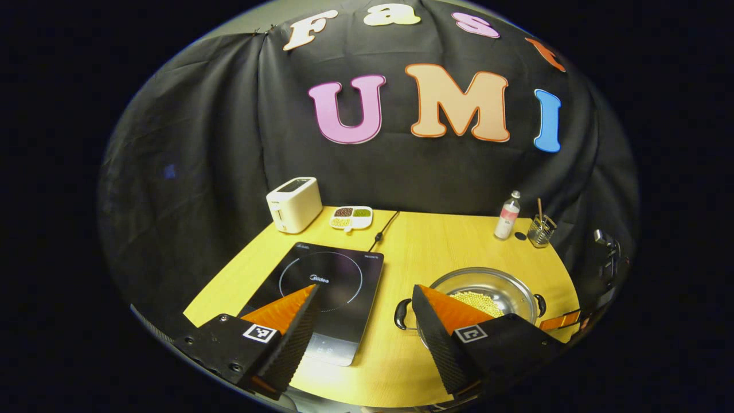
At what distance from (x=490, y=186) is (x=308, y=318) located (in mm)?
670

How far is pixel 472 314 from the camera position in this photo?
8.5 centimetres

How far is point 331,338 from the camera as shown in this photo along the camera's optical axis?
0.244m

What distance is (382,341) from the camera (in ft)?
0.892

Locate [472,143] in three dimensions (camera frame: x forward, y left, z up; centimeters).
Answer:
(47.9, -33.0, 24.3)

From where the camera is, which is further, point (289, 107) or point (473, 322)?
point (289, 107)

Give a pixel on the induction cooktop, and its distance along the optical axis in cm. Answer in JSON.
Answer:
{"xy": [324, 287], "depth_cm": 35.7}

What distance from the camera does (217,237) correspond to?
1.891ft

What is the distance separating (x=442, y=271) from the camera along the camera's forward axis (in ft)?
1.402

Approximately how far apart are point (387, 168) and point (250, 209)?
2.090 feet

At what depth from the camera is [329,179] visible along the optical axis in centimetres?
70.2

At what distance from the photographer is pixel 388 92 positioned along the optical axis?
0.460 metres

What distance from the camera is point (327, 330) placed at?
0.259 metres

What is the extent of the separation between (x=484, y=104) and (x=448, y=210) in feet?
1.474

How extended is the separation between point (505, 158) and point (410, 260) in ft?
1.620

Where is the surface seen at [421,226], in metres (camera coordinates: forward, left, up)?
(0.618, -0.186, -0.062)

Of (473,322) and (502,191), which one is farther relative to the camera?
(502,191)

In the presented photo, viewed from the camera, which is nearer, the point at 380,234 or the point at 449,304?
the point at 449,304
